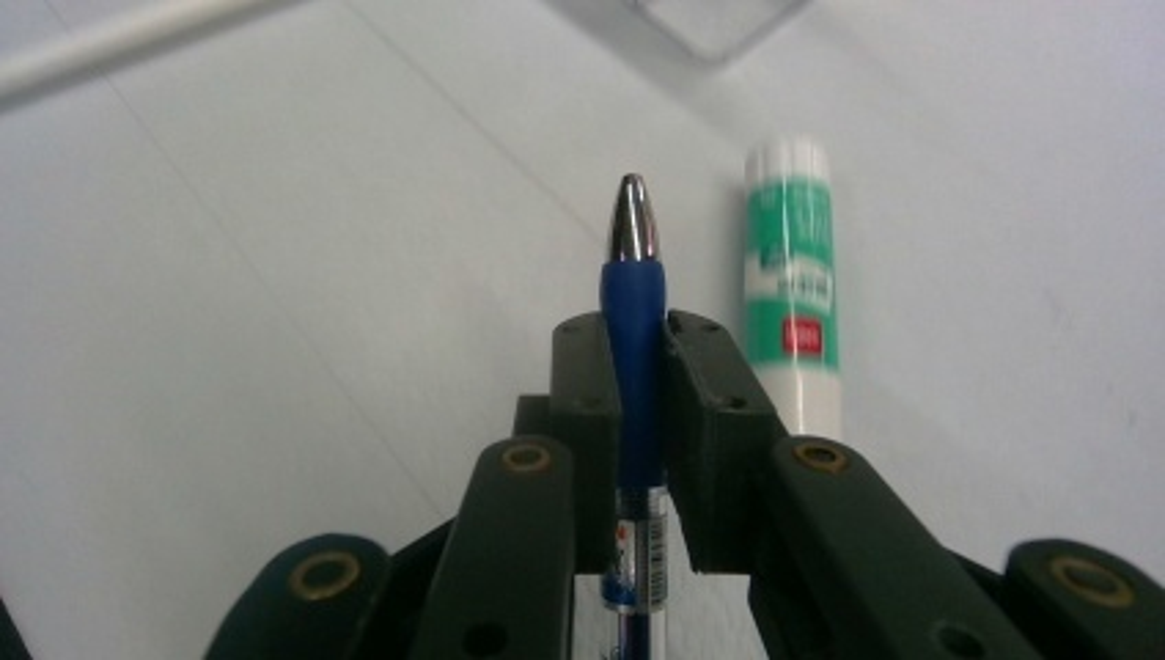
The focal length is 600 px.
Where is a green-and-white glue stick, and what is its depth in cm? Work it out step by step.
Position in the image: (789, 276)
Edge pixels: (743, 288), (833, 288)
Size in the image = 833 − 743 = 90 px
Actual size ≈ 2.4 cm
Depth = focal length × actual size ÷ size in the image = 600 × 2.4 ÷ 90 = 16.0 cm
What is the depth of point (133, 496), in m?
0.18
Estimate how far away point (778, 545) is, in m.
0.07
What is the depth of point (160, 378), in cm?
18.9
